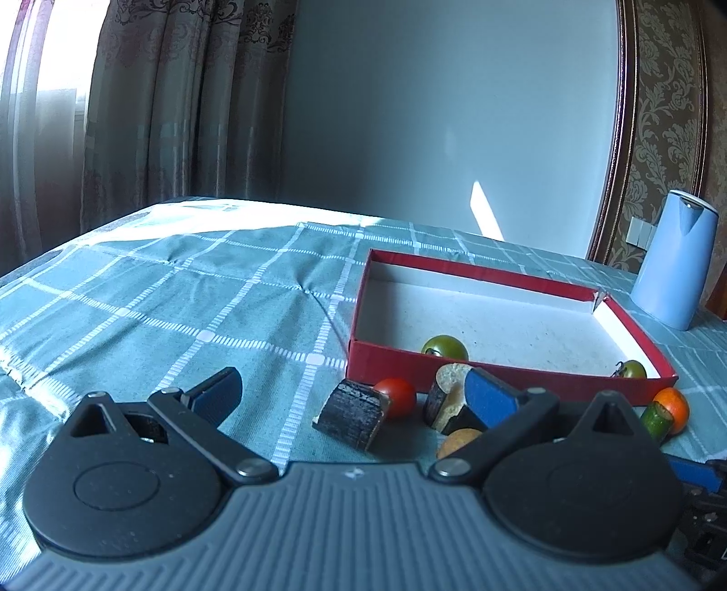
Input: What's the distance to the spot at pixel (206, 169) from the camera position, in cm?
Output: 92.0
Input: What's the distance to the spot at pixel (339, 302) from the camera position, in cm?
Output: 31.9
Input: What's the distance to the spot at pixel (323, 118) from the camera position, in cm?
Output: 114.8
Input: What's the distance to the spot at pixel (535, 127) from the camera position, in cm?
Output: 90.2
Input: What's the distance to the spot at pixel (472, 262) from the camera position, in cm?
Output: 48.8
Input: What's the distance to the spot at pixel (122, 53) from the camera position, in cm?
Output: 55.7
